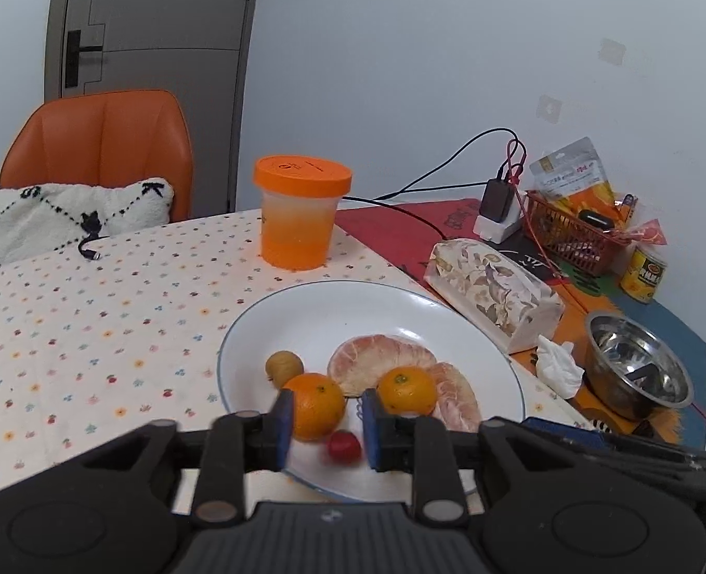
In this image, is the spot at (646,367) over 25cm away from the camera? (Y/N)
Y
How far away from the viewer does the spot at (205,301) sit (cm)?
Approximately 33.8cm
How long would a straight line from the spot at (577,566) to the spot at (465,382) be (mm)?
Approximately 245mm
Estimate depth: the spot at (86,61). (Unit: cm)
Approximately 103.4cm
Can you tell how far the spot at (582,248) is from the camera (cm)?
Approximately 60.1cm
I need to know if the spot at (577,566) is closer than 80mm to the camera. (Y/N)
Y
